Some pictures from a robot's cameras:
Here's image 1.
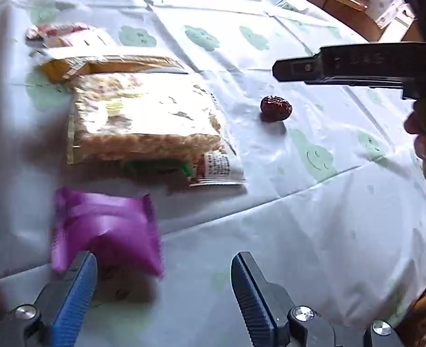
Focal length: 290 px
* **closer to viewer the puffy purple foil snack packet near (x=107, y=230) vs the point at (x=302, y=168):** the puffy purple foil snack packet near (x=107, y=230)
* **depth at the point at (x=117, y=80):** 19.6 centimeters
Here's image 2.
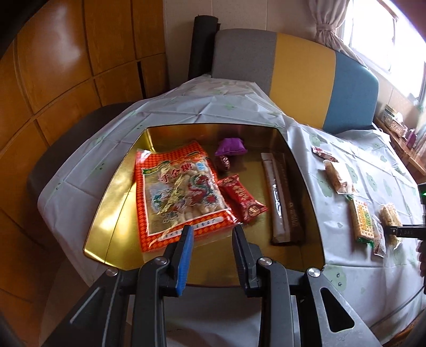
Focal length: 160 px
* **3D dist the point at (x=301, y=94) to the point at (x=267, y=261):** 100.4 centimeters
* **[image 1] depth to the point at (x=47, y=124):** 19.7 centimeters
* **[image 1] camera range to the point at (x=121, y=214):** 14.8 centimeters
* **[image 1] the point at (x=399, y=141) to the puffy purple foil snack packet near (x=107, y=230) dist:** 44.3 centimeters
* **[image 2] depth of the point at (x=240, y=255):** 8.5 centimeters
